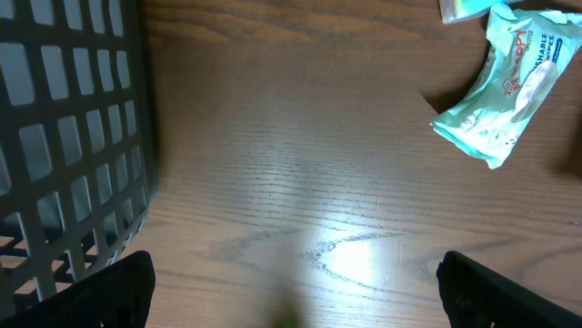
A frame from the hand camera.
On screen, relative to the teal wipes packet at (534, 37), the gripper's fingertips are lower.
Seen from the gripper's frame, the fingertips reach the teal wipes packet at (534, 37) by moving 16.3 cm right, 6.2 cm up and 14.4 cm forward.
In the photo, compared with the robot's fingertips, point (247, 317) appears lower.
